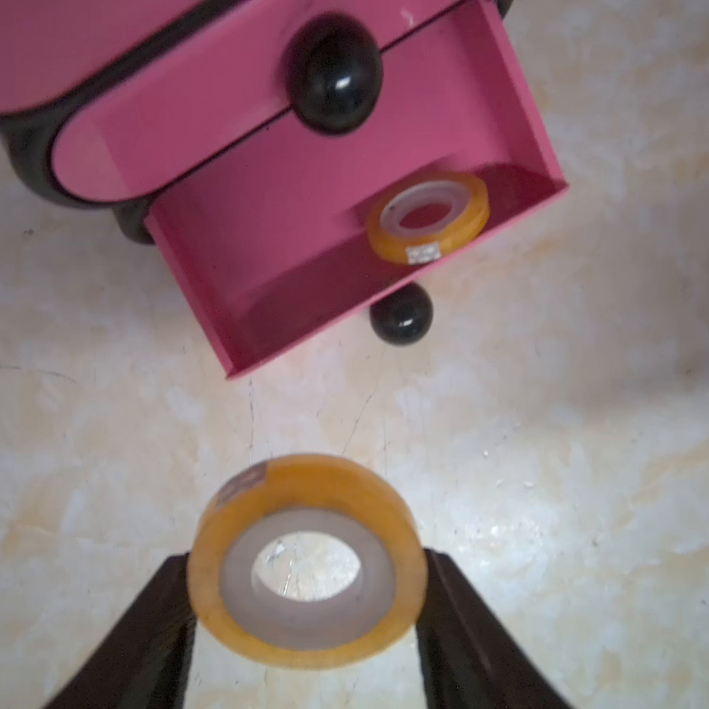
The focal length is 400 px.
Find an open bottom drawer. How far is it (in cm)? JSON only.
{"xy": [271, 257], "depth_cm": 19.4}
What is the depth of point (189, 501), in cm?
22.1
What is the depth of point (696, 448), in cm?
20.1
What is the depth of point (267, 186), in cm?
19.0
